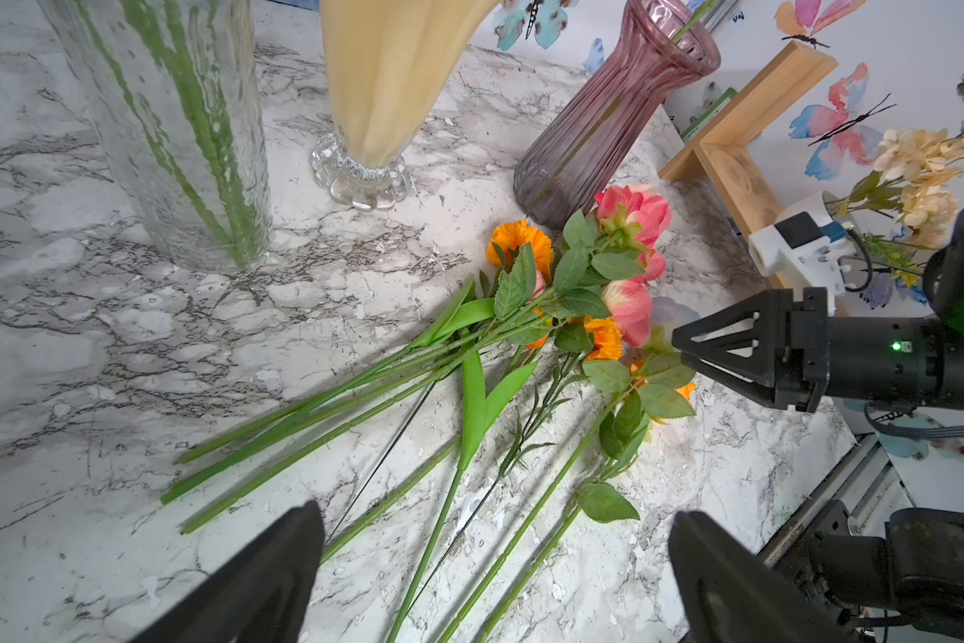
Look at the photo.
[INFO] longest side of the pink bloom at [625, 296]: 2.5 in
